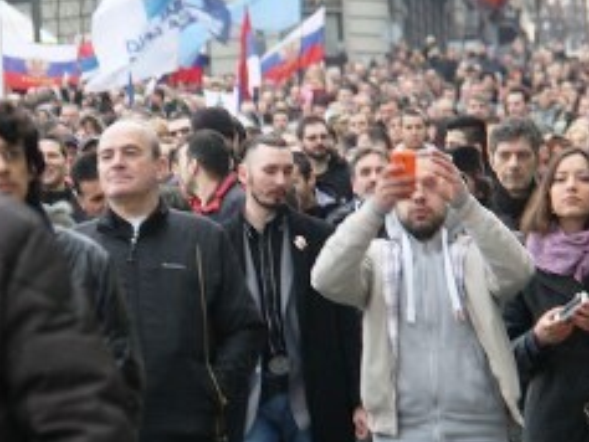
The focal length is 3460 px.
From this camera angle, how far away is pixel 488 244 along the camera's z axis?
32.6ft

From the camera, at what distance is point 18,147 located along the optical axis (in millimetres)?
8273

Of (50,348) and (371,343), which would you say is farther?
(371,343)

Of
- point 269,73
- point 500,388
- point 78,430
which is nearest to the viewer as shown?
point 78,430

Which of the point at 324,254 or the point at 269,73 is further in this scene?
the point at 269,73

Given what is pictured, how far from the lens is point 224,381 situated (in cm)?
1058

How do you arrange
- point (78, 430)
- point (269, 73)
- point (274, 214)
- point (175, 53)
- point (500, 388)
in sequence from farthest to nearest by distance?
1. point (269, 73)
2. point (175, 53)
3. point (274, 214)
4. point (500, 388)
5. point (78, 430)

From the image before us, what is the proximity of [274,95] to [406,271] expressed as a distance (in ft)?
113

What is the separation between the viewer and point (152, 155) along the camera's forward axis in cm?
1030

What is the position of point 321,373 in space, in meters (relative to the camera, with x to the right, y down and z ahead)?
(0.10, 0.54, 12.27)

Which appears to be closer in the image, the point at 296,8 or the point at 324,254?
the point at 324,254

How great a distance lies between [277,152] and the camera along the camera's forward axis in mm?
12285

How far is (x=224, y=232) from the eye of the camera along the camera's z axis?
36.9ft

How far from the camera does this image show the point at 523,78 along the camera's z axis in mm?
50682

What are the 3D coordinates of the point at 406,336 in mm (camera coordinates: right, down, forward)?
(323, 334, 10021)

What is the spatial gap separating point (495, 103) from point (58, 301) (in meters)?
36.4

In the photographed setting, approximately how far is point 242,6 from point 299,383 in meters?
31.5

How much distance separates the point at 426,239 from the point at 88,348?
463cm

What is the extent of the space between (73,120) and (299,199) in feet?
43.5

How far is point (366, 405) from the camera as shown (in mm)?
9979

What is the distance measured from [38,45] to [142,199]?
103ft

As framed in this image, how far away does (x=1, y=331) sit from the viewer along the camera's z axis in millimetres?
5481

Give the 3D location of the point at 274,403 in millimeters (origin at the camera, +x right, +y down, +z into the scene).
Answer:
(-71, 652, 12354)
